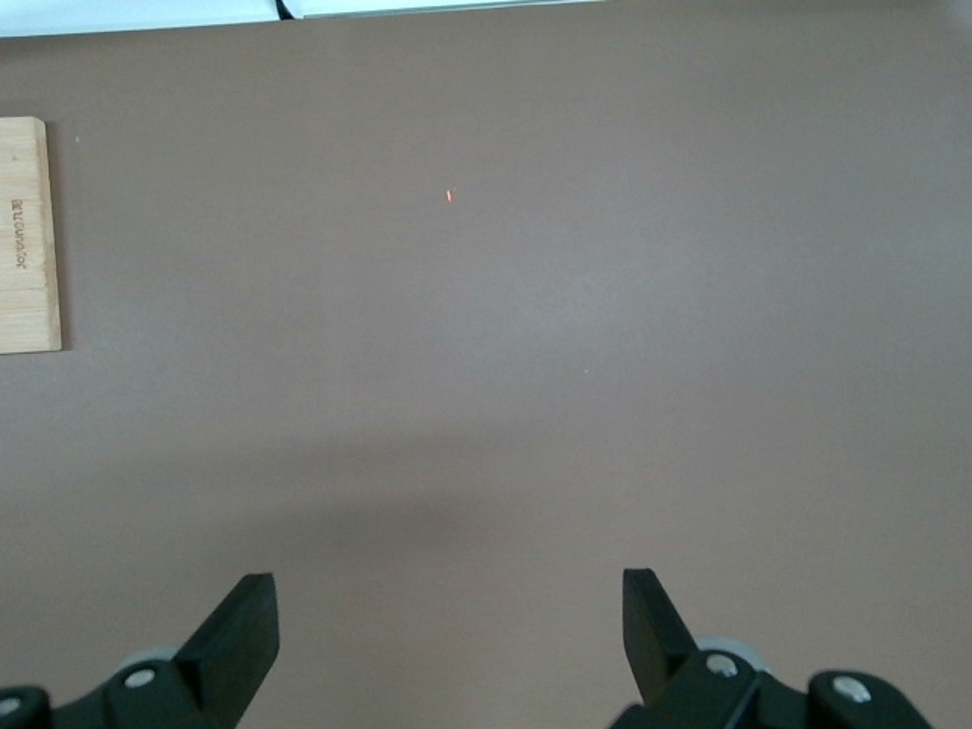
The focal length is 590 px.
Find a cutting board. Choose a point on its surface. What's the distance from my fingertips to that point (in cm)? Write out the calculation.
Where the fingertips would meet: pixel (451, 580), depth: about 16.4 cm
Cutting board: pixel (28, 236), depth: about 58.9 cm
Ahead = object depth - fingertip depth = 58.9 - 16.4 = 42.5 cm
Right of the fingertips: about -45.6 cm
Down from the fingertips: about -19.2 cm
Total distance = sqrt(ahead^2 + right^2 + down^2) = sqrt(42.5^2 + (-45.6)^2 + (-19.2)^2) = 65.2 cm
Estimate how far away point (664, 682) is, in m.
0.116
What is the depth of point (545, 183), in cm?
60.7
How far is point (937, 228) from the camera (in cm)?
60.8
